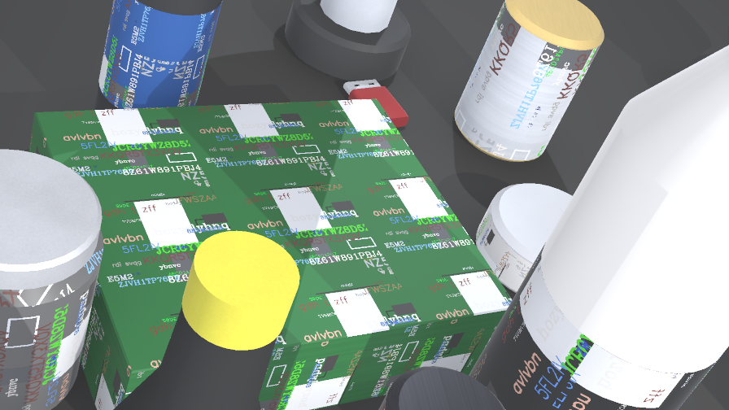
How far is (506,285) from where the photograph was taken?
0.679 metres

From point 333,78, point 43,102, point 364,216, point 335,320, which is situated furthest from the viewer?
point 333,78

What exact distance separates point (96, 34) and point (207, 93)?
90 millimetres

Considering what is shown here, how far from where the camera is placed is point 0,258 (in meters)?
0.432

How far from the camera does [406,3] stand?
36.17 inches

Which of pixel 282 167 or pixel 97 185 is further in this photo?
pixel 282 167

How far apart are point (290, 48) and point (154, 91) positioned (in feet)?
0.683

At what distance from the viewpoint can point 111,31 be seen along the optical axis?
0.616 m

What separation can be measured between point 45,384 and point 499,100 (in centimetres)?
39.3

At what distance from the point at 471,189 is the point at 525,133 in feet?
0.198

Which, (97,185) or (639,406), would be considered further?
(97,185)

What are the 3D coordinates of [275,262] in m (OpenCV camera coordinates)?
(-0.025, 0.016, 0.302)

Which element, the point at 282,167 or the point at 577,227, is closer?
the point at 577,227

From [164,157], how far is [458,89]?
324 mm

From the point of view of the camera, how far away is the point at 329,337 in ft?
1.713

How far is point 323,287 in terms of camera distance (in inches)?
21.50

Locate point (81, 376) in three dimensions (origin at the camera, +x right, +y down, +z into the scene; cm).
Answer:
(-14.2, 8.6, 53.6)

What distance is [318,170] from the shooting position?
2.018 feet

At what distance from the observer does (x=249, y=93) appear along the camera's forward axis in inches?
29.67

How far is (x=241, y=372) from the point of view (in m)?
0.305

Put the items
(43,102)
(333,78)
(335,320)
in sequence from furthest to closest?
(333,78) → (43,102) → (335,320)

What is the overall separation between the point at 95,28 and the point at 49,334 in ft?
1.136

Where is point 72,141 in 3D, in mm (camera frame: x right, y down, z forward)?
(-155, -34, 570)
